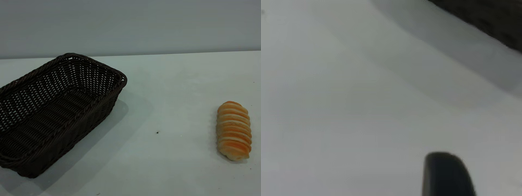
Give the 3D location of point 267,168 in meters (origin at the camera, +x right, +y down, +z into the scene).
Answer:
(-0.092, 0.053, 0.429)

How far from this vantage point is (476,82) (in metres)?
0.469

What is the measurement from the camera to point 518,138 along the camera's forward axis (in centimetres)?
45.1

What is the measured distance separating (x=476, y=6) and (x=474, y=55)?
0.050m

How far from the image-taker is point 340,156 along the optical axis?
0.436m

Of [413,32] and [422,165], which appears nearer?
[422,165]

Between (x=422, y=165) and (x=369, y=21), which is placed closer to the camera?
(x=422, y=165)

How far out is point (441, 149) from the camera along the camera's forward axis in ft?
1.454

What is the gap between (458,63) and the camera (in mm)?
476

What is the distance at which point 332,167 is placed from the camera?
1.418ft

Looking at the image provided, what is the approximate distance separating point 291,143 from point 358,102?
61 millimetres

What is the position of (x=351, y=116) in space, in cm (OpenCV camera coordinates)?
(-3.0, 1.4, 45.0)

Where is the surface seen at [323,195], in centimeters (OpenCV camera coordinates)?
(-4.9, 7.0, 42.3)

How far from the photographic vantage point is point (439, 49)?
1.574ft

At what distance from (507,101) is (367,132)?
112mm

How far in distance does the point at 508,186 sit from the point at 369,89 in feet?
0.408

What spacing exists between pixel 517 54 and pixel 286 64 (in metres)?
0.187

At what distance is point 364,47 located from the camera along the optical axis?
18.77 inches

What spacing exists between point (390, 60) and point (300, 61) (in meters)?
0.073

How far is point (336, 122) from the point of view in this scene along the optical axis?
0.448 meters
